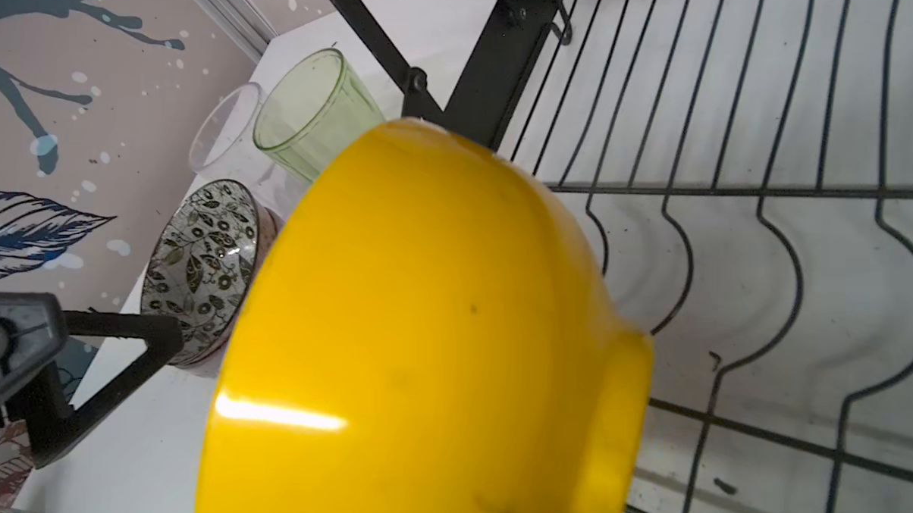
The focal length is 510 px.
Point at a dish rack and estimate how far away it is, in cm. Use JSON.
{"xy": [800, 64], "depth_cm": 22.1}
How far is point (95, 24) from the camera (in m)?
0.62
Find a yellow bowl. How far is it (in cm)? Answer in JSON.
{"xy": [436, 380], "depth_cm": 7.2}
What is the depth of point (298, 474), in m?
0.07
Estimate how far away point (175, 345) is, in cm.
23.2
